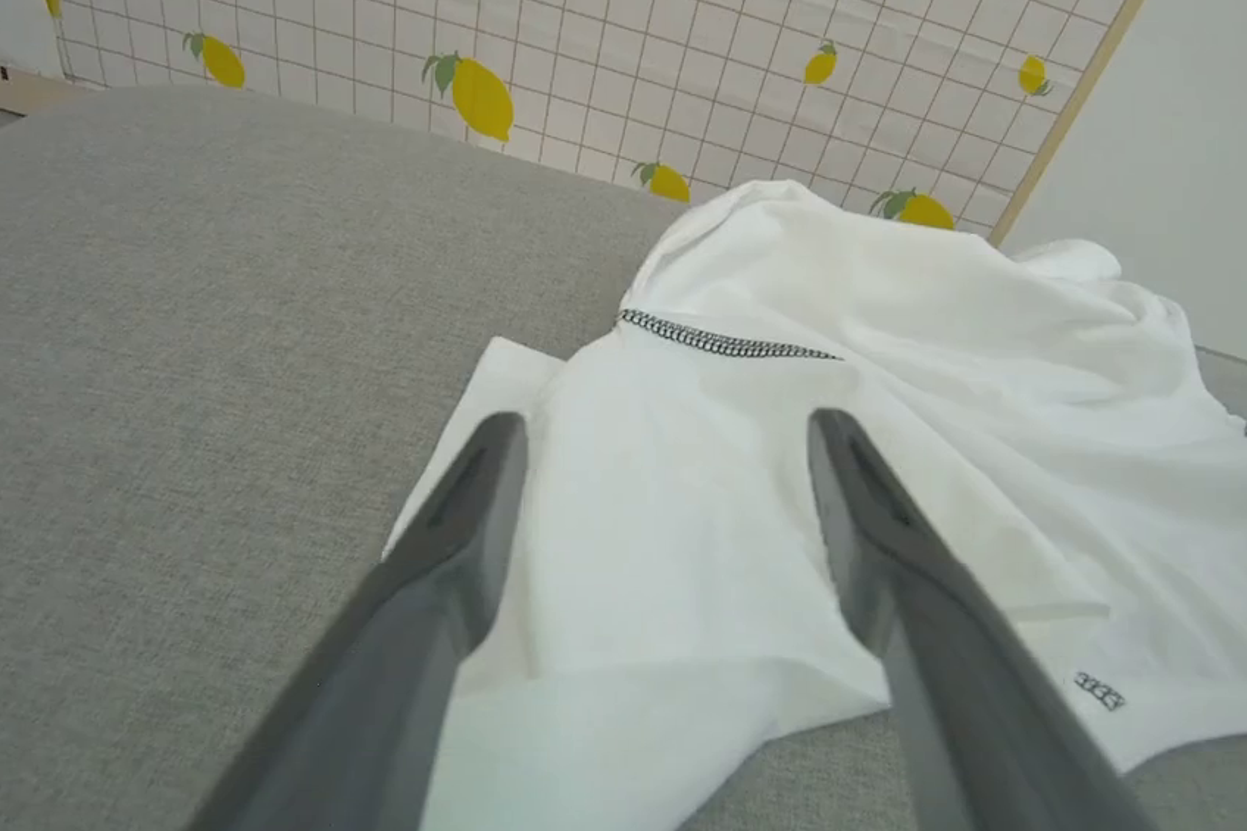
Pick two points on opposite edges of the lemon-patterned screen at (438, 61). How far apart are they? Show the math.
Actual size ≈ 131.4 cm
Opposite edges: (65, 61), (1105, 61)
Size in the image = 1105 - 65 = 1040 px
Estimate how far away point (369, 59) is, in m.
0.89
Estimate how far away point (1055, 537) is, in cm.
24.3
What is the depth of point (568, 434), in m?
0.22
